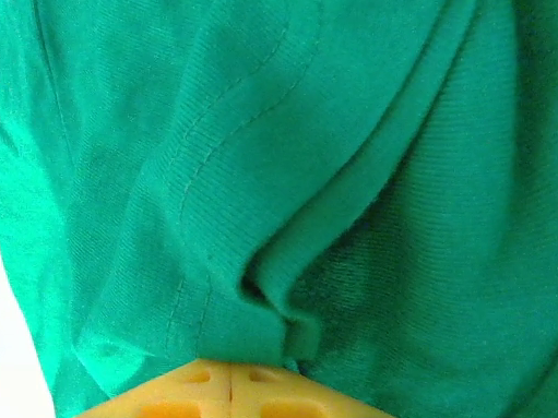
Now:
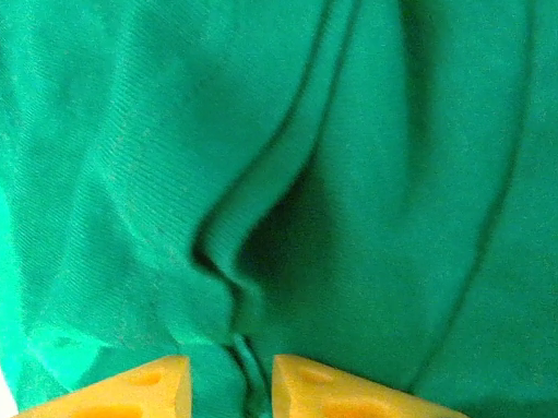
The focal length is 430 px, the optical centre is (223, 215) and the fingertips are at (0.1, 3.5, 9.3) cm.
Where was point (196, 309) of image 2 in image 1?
[247, 332]
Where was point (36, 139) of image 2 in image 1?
[96, 148]
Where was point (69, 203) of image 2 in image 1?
[121, 214]
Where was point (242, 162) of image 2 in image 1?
[305, 194]
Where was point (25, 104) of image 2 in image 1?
[87, 112]
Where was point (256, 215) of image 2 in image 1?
[314, 252]
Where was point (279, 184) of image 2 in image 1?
[342, 222]
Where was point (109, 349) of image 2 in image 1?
[155, 359]
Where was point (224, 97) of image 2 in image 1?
[292, 123]
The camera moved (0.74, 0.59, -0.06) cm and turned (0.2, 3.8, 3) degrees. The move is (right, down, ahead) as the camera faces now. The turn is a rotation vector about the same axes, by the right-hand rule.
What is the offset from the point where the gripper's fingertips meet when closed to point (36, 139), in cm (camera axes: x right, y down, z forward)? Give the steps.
Match in image 1: (96, 148)
Lens distortion: small
Corrected for the turn = (96, 148) rotated by (-0.2, -3.8, -3) degrees = (61, 156)
Shift in x = 61 - 36 = 25 px
Pixels from centre = 61 - 223 = -162 px
Depth = (focal length * move right - pixels from centre * move ahead) / shift = (430 * 0.74 - (-162) * (-0.06)) / 25 = (318.2 - 9.72) / 25 = 308.48 / 25 = 12.3 cm
Right of the camera = (x - centre x) * depth / focal length = (36 - 223) * 12.3 / 430 = -5.3 cm
Down from the camera = (y - centre y) * depth / focal length = (139 - 215) * 12.3 / 430 = -2.2 cm
From the fingertips = (right, down, depth) - fingertips = (-5.3, -2.2, 12.3) - (0.1, 3.5, 9.3) = (-5.4, -5.7, 3.0) cm
Between the fingers? no
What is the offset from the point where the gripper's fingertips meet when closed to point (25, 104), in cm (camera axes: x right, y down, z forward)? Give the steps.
Match in image 1: (87, 112)
Lens distortion: small
Corrected for the turn = (87, 112) rotated by (-0.2, -3.8, -3) degrees = (50, 119)
Shift in x = 50 - 25 = 25 px
Pixels from centre = 50 - 223 = -173 px
Depth = (focal length * move right - pixels from centre * move ahead) / shift = (430 * 0.74 - (-173) * (-0.06)) / 25 = (318.2 - 10.38) / 25 = 307.82 / 25 = 12.3 cm
Right of the camera = (x - centre x) * depth / focal length = (25 - 223) * 12.3 / 430 = -5.7 cm
Down from the camera = (y - centre y) * depth / focal length = (104 - 215) * 12.3 / 430 = -3.2 cm
From the fingertips = (right, down, depth) - fingertips = (-5.7, -3.2, 12.3) - (0.1, 3.5, 9.3) = (-5.8, -6.7, 3.0) cm
Between the fingers? no
